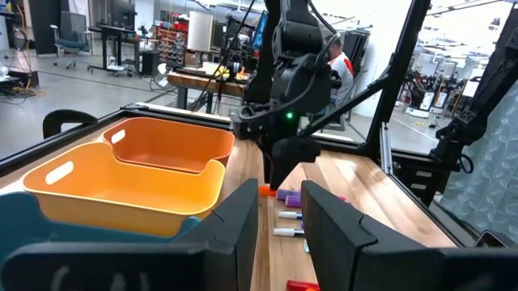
* **the orange bin at (95, 191) offset from gripper (L/R):** Left 0.266 m
* **the marker at (279, 231) offset from the fingertips along pointing direction:** 0.236 m
* **the marker at (279, 231) vertical offset from gripper line, end-effector frame:** Down 0.203 m
